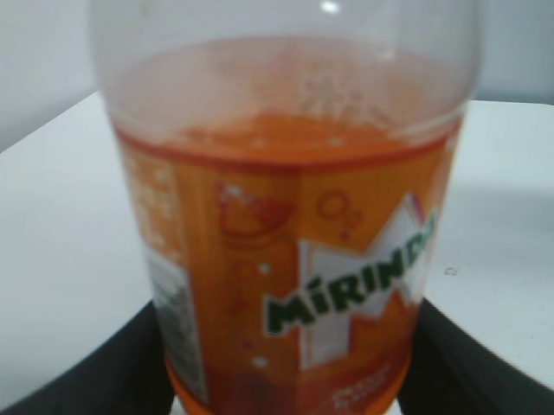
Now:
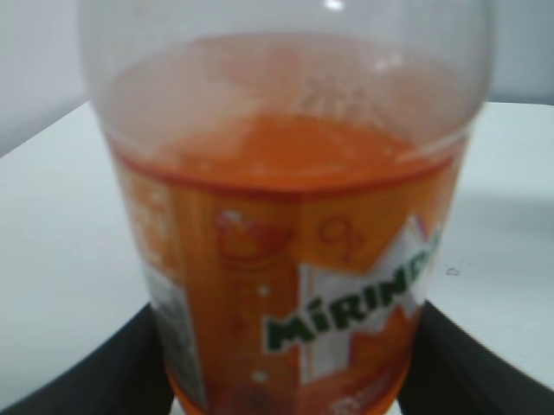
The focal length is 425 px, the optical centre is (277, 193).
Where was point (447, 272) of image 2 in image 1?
[446, 272]
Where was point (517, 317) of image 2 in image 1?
[513, 316]
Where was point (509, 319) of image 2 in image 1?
[505, 317]
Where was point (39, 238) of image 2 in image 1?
[39, 234]
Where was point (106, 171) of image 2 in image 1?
[106, 168]
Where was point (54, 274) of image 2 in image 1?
[55, 270]
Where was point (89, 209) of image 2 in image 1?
[89, 206]
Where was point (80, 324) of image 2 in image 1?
[81, 320]
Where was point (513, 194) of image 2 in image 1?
[511, 193]
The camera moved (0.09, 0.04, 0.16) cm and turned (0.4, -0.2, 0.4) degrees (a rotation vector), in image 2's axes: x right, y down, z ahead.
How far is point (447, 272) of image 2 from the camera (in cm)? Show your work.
Match in image 1: (446, 272)
Lens distortion: small
Corrected for the turn = (446, 272) rotated by (-0.4, 0.2, -0.4) degrees = (449, 274)
Disparity in x = 449 - 447 = 2 px, too small to triangulate
Estimated depth ≈ 27.5 cm
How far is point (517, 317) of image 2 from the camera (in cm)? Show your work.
Match in image 1: (513, 316)
Lens distortion: small
Corrected for the turn = (513, 316) rotated by (-0.4, 0.2, -0.4) degrees = (516, 318)
Disparity in x = 516 - 517 = -1 px, too small to triangulate
Estimated depth ≈ 24.5 cm
